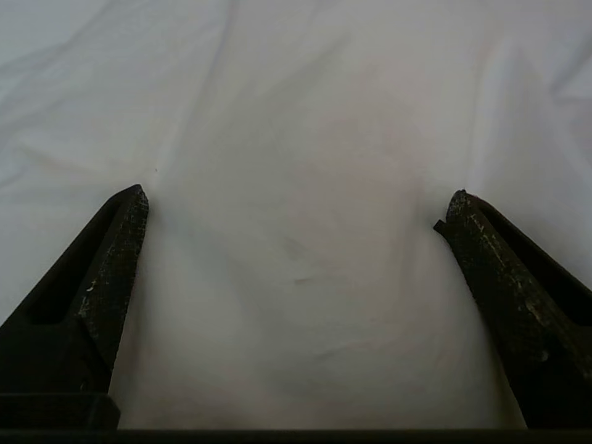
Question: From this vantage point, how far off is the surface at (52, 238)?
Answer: 5.3 in

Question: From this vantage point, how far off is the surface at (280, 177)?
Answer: 5.9 in

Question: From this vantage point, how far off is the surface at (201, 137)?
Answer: 6.1 in

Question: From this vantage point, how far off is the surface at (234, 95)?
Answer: 6.5 in

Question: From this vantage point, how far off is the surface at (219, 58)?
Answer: 6.8 in

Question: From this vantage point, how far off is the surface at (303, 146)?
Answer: 6.2 in

